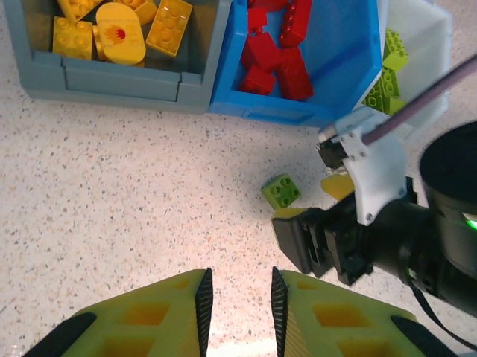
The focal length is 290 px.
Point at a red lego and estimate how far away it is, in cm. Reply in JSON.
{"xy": [294, 26], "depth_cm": 34.7}
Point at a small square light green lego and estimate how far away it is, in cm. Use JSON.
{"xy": [280, 193], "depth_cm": 32.3}
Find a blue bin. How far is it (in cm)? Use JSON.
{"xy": [340, 48], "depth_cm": 32.1}
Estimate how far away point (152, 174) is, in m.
0.30
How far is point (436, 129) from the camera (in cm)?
46.3
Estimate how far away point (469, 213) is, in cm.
11.6
